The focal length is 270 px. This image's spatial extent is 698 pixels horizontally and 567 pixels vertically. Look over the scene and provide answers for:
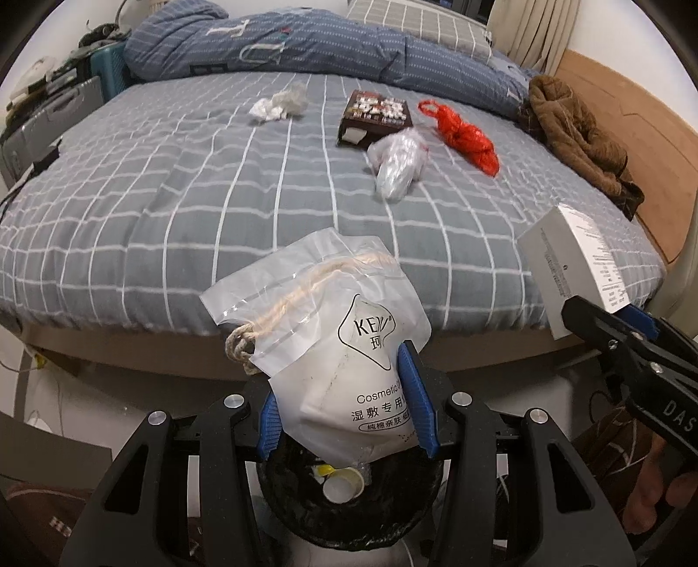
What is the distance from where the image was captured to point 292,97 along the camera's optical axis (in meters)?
0.324

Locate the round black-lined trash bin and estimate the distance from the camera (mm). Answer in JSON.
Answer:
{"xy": [349, 510], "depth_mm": 365}

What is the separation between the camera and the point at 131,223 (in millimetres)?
183

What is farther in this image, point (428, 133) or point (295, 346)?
point (428, 133)

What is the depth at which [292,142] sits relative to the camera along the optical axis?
304 mm

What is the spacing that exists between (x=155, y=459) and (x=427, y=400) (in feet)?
0.265

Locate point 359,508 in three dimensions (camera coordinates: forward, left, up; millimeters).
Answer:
(365, -24, -405)

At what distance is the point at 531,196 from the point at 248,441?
48.6cm

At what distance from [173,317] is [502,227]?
332mm

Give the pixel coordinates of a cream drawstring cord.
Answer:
(241, 344)

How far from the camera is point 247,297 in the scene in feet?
0.331

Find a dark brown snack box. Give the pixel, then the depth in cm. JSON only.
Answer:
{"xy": [377, 115], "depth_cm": 29.3}

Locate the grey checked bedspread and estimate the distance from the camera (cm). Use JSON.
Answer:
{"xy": [174, 209], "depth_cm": 19.8}

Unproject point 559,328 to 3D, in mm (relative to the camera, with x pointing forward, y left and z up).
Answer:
(113, -118, -23)

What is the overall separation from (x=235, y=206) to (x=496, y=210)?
27.7cm

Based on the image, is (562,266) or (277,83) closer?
(562,266)

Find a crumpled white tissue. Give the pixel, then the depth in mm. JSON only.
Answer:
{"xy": [279, 105], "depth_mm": 328}

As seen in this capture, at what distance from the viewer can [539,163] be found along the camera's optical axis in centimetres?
48.1

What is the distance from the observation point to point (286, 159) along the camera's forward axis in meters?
0.272

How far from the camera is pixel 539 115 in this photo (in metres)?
0.657

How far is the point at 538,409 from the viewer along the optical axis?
2.45 inches

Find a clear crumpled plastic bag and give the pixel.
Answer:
(397, 168)

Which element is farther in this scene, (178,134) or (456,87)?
(456,87)
